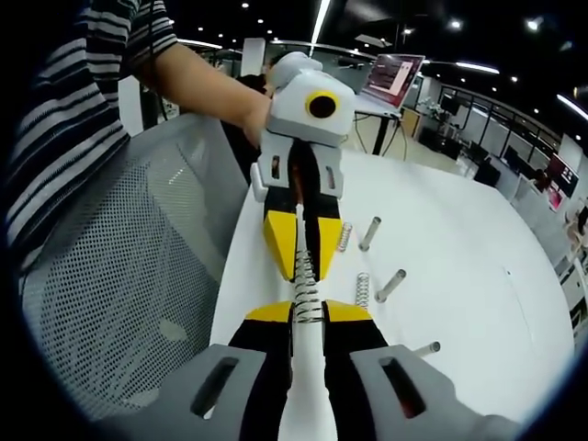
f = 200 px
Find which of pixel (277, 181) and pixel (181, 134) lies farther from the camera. pixel (181, 134)
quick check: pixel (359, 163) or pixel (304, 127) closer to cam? pixel (304, 127)
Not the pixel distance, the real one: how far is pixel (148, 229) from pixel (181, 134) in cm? ~14.1 centimeters
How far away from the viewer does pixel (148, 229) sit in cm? ~16.5 centimeters
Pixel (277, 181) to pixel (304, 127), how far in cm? ~5.6 centimeters
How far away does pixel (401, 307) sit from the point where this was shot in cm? ~20.7 centimeters
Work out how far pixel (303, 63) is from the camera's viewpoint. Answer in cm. ~13.4 centimeters
